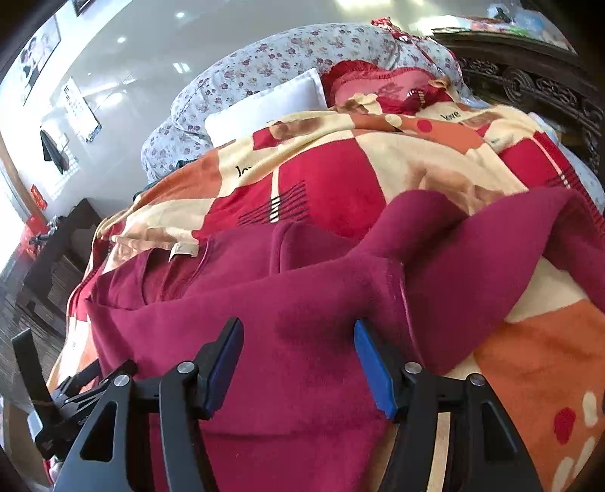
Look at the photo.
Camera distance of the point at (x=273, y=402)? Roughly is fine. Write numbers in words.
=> five inches
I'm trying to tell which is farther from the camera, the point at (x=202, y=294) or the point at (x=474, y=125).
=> the point at (x=474, y=125)
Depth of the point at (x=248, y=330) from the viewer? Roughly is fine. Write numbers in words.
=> five inches
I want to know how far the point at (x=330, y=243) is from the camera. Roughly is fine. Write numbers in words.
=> seven inches
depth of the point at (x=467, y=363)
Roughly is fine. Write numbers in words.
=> four inches
